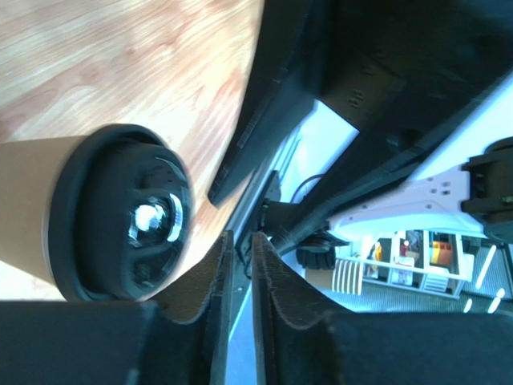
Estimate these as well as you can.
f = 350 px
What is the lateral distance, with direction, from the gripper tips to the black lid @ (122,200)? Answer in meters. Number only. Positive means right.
-0.046
